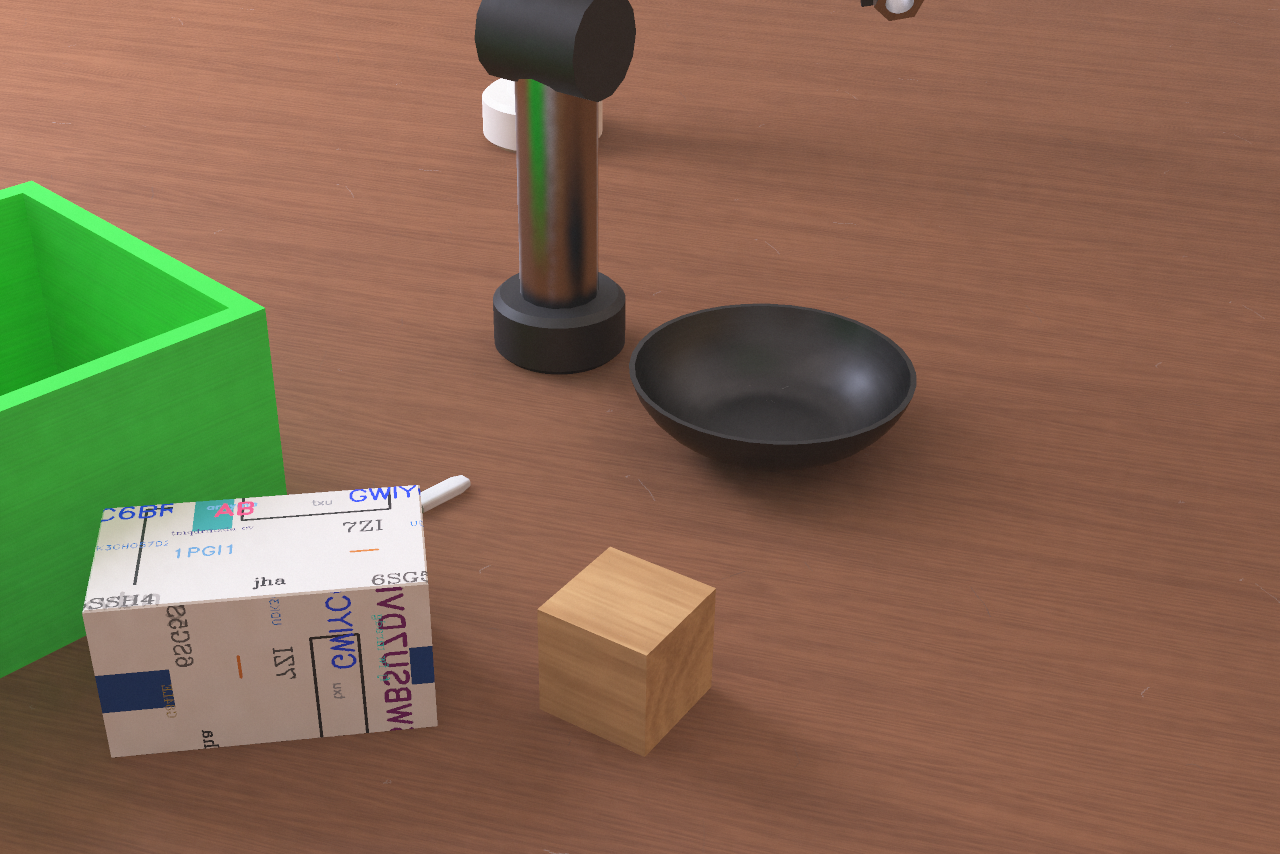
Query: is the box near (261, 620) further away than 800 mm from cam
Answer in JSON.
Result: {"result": false}
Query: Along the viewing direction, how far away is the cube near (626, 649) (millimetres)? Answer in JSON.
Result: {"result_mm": 636}
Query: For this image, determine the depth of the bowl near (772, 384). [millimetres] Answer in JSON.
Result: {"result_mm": 903}
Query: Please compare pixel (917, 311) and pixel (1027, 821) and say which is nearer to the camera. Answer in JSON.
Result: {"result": "pixel (1027, 821)"}
